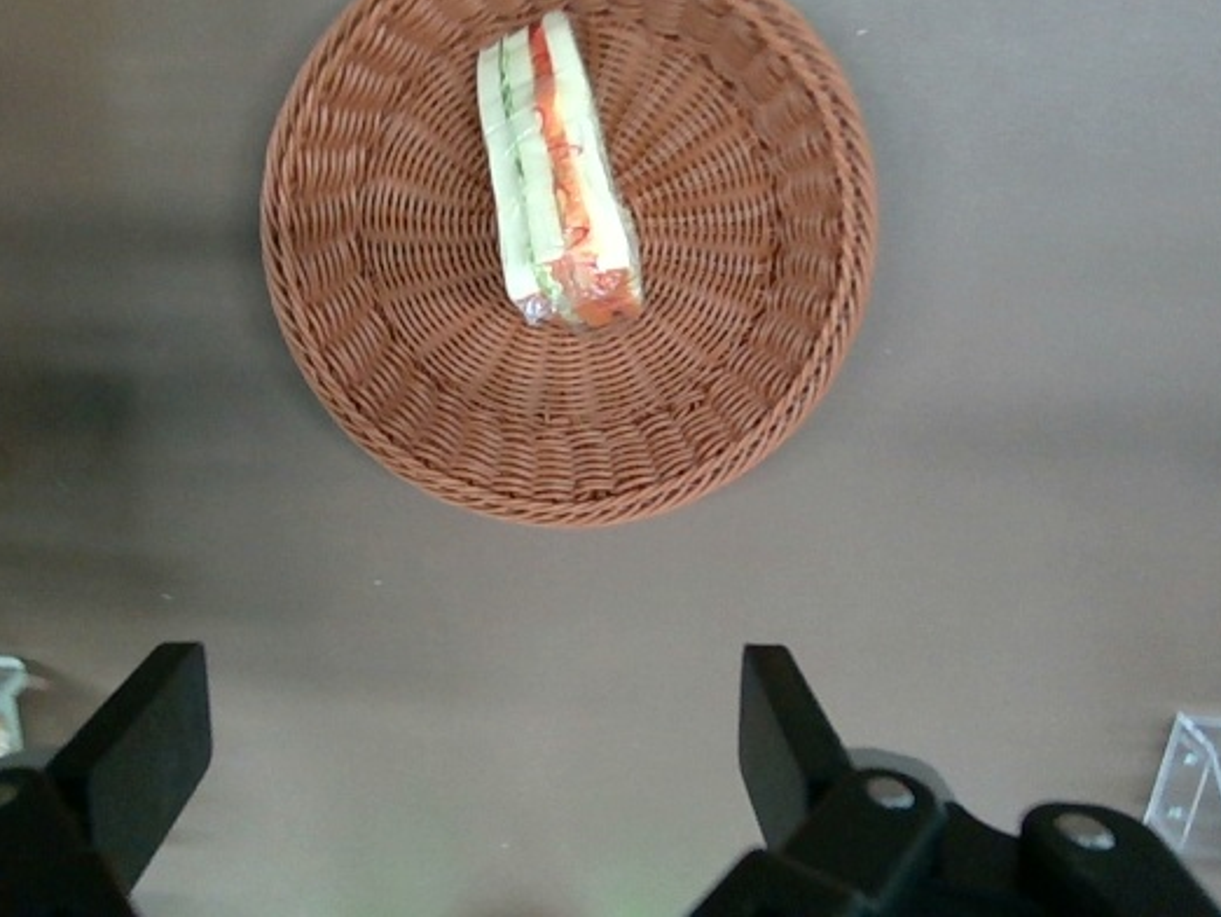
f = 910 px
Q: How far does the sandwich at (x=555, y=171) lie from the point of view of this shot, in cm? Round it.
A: 38 cm
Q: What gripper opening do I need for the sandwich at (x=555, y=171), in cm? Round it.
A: 5 cm
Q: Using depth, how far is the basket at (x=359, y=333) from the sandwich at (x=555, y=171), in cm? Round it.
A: 16 cm
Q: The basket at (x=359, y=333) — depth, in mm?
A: 483 mm
